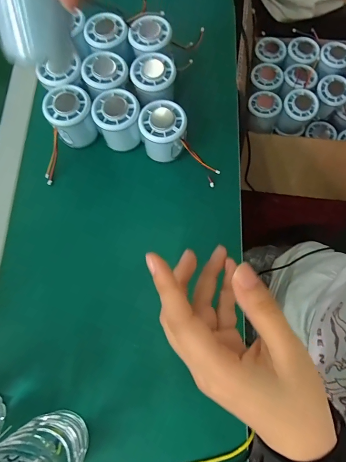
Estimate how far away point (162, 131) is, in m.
0.343
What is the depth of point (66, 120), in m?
0.354
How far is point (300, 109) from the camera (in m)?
0.503
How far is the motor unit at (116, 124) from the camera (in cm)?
37.7
